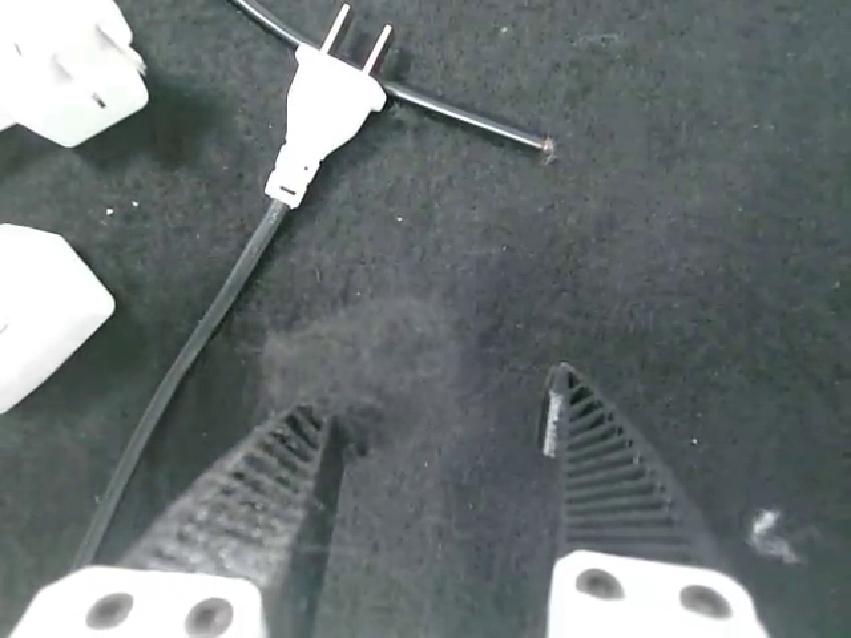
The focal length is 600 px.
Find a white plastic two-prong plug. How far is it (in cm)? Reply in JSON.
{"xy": [333, 96], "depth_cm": 15.7}
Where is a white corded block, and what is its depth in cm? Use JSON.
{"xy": [72, 83], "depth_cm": 15.1}
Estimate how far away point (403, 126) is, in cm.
16.4
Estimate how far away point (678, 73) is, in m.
0.156
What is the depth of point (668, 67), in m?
0.157
